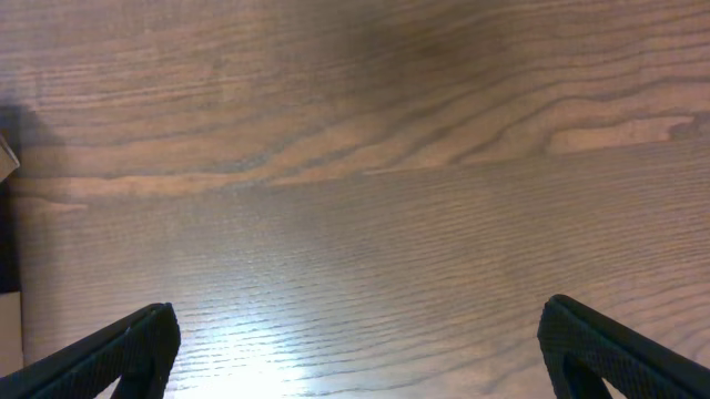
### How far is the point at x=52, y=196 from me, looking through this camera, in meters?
Approximately 0.277 m.

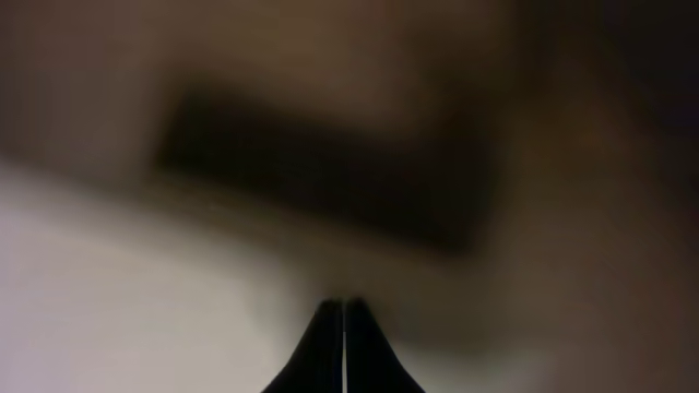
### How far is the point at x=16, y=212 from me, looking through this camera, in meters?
Approximately 0.159 m.

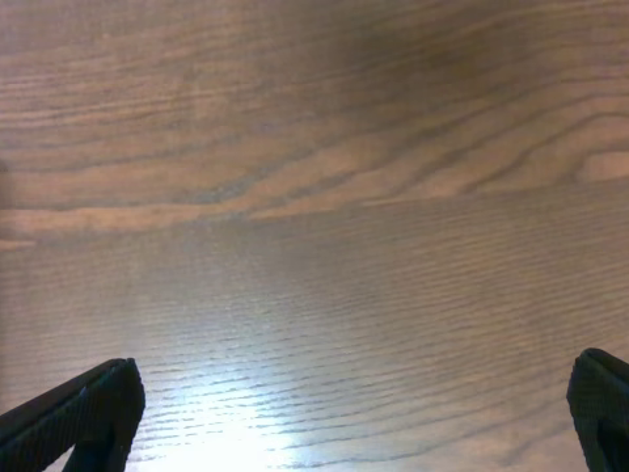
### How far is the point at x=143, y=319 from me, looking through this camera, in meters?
Approximately 0.286 m.

